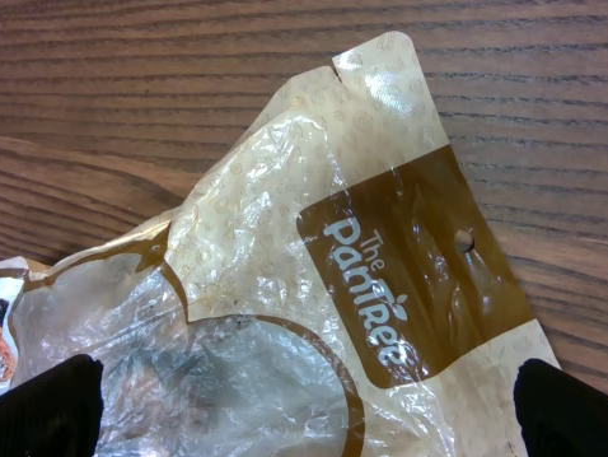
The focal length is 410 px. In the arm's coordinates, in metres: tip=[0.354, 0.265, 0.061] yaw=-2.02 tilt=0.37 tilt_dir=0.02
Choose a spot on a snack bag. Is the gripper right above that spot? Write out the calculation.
Snack bag: pixel (303, 320)
Spot straight below the gripper: (343, 312)
Error right in the picture ≈ -0.014 m
Error up in the picture ≈ -0.003 m
Picture right, in the arm's axes = (cos(yaw), sin(yaw)) = (cos(-2.02), sin(-2.02)) = (-0.434, -0.901)
Picture up, in the arm's axes = (-sin(yaw), cos(yaw)) = (0.901, -0.434)
Move = error right * picture right + error up * picture up = -0.014 * (-0.434, -0.901) + (-0.003) * (0.901, -0.434) = (0.003, 0.014) m
Goal = tip + move = (0.354, 0.265) + (0.003, 0.014) = (0.357, 0.279) m
Length of the move = sqrt(0.003^2 + 0.014^2) = 0.014 m
Lined up (within 0.02 m)? 0.014 < 0.02, so yes
